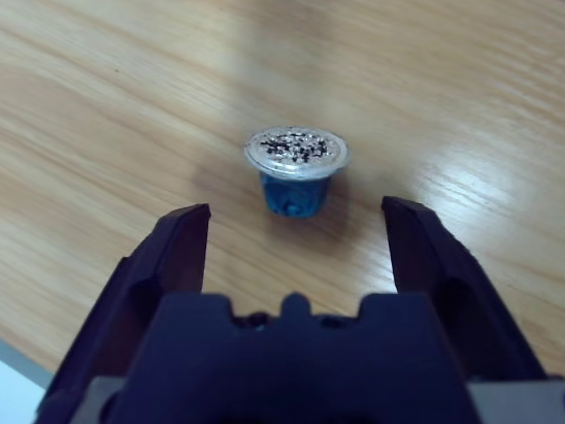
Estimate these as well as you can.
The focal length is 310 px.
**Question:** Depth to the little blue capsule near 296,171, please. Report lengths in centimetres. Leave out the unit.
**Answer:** 9

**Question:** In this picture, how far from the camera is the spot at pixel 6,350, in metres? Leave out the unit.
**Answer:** 0.23

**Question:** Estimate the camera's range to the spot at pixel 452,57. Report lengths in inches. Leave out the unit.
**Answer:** 4

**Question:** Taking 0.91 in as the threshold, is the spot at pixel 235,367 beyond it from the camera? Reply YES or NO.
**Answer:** YES

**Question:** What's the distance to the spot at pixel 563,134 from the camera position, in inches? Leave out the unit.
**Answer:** 4

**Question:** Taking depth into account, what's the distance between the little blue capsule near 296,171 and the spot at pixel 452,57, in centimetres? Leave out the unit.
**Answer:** 6

